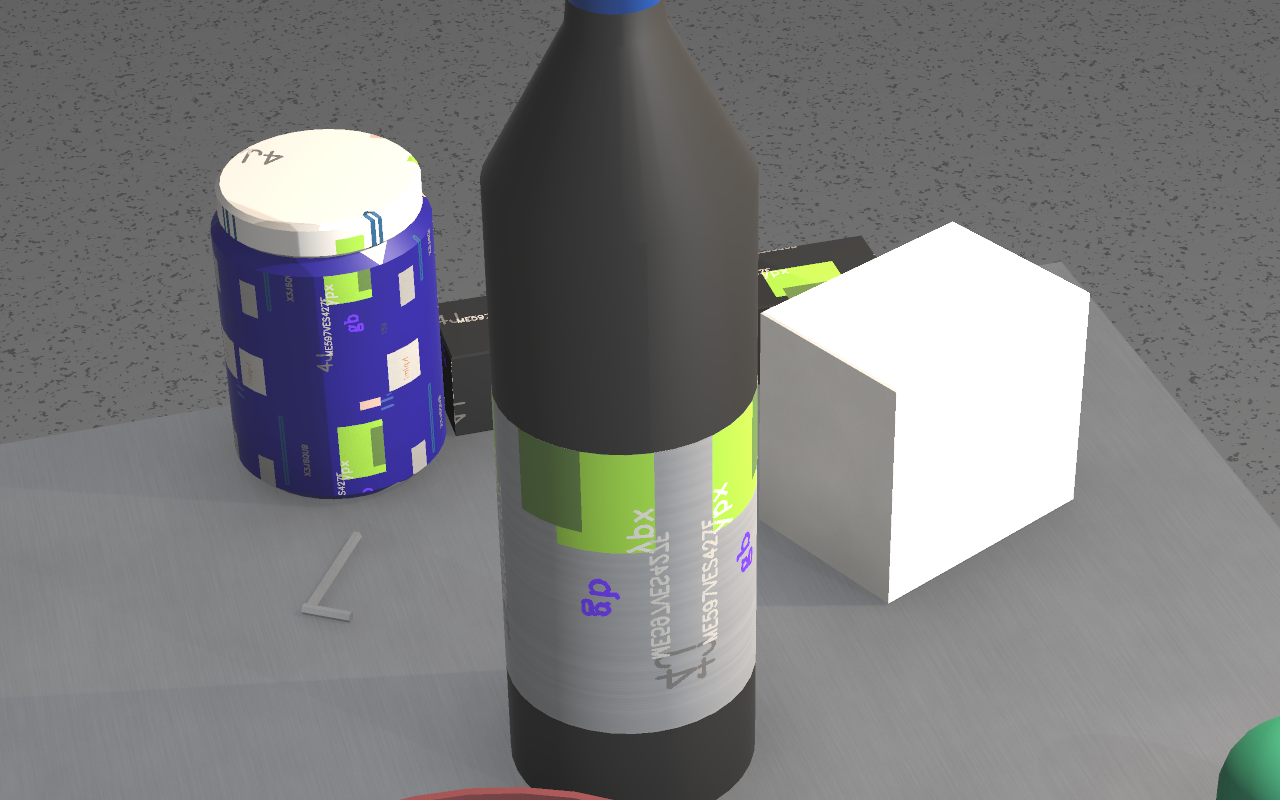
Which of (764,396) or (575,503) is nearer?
(575,503)

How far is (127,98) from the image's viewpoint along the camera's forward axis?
3.20 metres

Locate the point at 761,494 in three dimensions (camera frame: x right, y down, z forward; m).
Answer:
(0.048, 0.037, 1.139)

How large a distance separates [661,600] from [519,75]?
2326mm

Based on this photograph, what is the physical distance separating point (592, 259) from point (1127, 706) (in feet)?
0.98

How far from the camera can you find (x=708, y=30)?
10.878ft

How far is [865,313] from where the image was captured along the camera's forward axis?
109.0cm

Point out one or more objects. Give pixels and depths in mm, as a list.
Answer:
- box (920,408): 1060 mm

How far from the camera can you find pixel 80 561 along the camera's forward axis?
1.13 meters

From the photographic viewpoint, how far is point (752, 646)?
1.00 meters

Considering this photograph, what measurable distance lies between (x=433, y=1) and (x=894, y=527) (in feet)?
7.85

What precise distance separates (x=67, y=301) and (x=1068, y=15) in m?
1.22

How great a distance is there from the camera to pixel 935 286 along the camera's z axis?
110.6cm

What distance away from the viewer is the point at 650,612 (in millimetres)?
950

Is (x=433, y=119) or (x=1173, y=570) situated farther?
(x=433, y=119)

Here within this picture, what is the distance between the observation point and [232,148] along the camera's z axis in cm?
309.8

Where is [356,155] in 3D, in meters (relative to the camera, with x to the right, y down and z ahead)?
(-0.112, -0.097, 1.138)

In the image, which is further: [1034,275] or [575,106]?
[1034,275]
